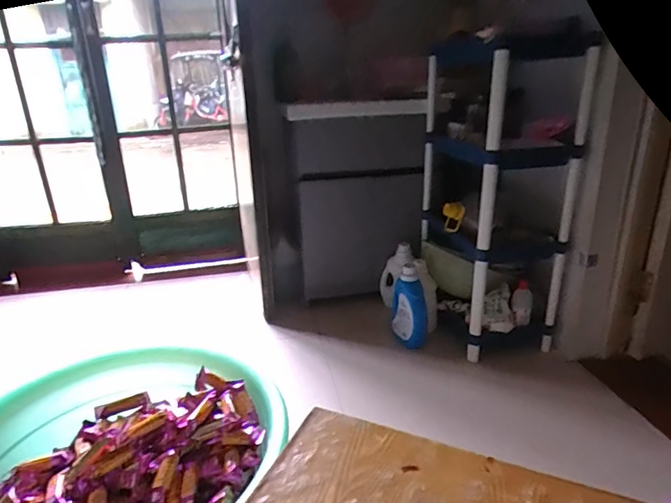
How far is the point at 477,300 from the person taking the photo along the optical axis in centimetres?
145.8

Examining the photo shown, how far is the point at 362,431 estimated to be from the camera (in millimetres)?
543

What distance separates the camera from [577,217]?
1406 mm

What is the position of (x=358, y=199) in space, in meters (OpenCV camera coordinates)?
(0.090, -0.200, 1.787)

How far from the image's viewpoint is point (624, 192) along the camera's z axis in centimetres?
134.5

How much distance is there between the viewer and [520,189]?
1.419 m

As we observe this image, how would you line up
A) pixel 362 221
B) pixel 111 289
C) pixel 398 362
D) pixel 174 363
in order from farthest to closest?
pixel 111 289
pixel 362 221
pixel 398 362
pixel 174 363

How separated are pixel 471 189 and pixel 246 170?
1079 mm

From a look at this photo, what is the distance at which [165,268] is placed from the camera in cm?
239.2

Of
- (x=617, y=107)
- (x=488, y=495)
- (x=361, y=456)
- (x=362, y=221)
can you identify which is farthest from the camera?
(x=362, y=221)

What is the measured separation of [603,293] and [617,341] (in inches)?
7.37

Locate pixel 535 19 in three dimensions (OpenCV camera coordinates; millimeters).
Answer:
(521, -604, 1203)

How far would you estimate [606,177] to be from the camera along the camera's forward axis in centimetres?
133.2

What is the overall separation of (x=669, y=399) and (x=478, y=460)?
3.830 ft

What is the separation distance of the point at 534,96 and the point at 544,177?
23.5 cm

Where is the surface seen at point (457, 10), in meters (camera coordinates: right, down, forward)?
(0.410, -0.809, 1.545)

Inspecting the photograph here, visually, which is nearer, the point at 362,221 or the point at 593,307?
the point at 593,307

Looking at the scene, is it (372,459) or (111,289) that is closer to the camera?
(372,459)

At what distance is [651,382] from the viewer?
4.507ft

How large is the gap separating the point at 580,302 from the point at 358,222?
83.1 centimetres

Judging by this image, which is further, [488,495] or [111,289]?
[111,289]

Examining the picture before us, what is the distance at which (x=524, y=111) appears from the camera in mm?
1337

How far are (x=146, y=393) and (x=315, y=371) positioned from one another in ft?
2.725
